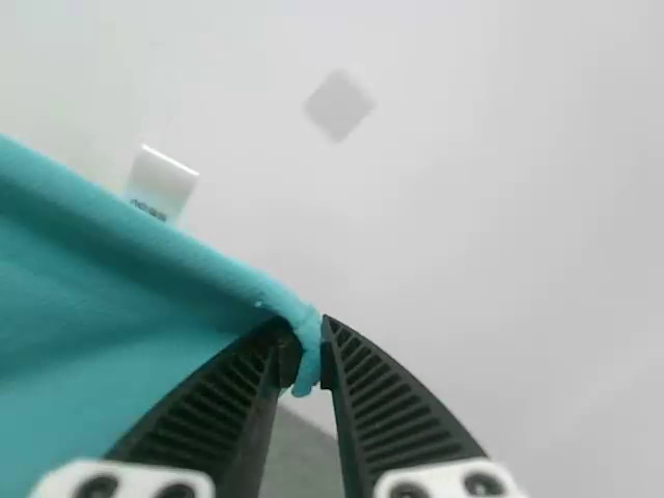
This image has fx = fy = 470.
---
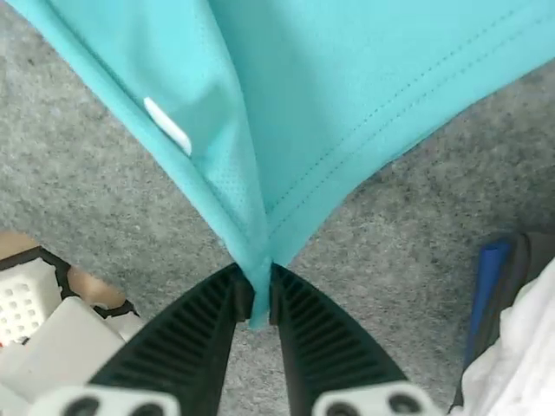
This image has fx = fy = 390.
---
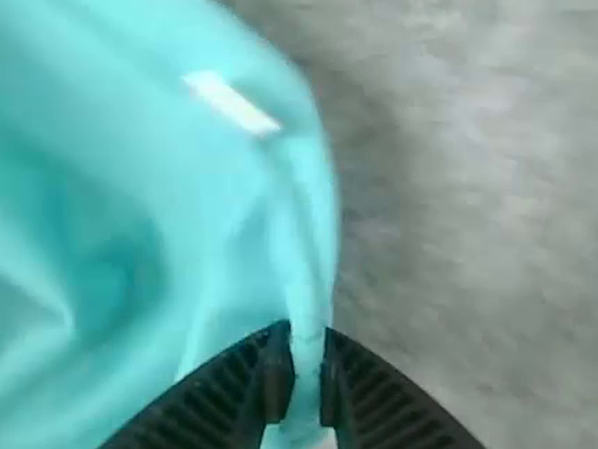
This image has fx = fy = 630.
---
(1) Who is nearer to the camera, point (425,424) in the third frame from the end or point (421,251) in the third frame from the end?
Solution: Point (425,424) in the third frame from the end
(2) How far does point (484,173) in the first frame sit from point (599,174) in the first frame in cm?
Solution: Around 13.1 cm
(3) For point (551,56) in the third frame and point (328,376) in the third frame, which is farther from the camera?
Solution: Point (551,56) in the third frame
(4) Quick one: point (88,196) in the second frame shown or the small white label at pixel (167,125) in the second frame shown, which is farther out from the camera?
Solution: Point (88,196) in the second frame shown
